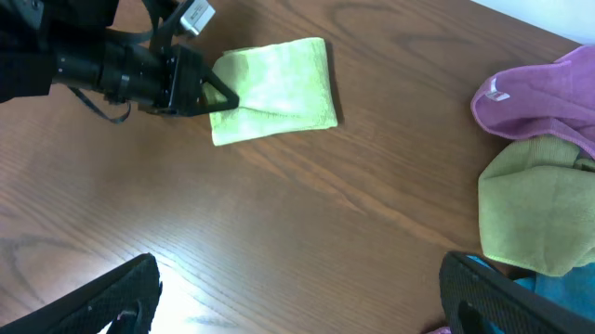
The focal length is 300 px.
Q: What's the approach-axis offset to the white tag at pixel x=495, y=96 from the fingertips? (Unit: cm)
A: Roughly 31.8 cm.
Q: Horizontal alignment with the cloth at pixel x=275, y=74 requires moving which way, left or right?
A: Left.
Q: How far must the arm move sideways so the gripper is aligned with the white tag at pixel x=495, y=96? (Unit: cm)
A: 25.6 cm to the right.
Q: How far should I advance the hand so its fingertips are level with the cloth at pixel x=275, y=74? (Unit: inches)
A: Roughly 12.9 in.
